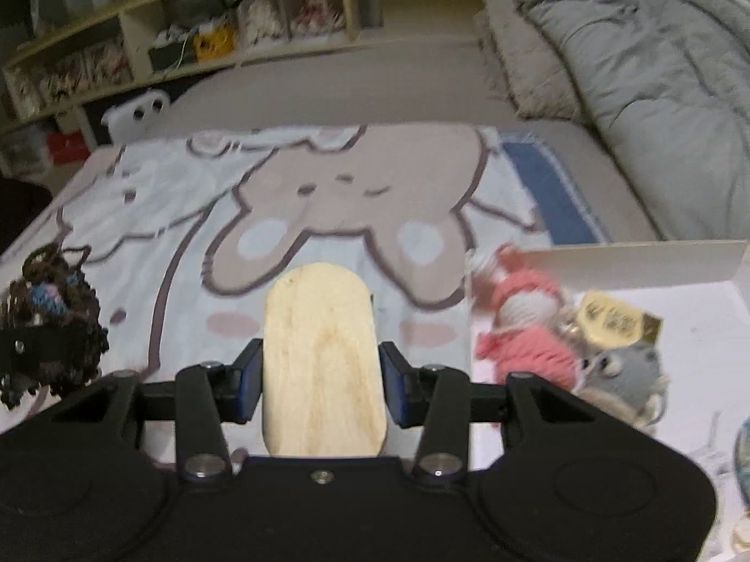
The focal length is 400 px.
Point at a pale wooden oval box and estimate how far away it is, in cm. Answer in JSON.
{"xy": [321, 362], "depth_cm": 12.3}
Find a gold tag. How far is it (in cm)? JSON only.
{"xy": [612, 321], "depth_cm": 24.1}
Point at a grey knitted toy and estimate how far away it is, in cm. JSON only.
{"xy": [637, 370], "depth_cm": 18.6}
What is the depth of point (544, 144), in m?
0.511
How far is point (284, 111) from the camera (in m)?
0.724
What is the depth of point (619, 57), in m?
0.447
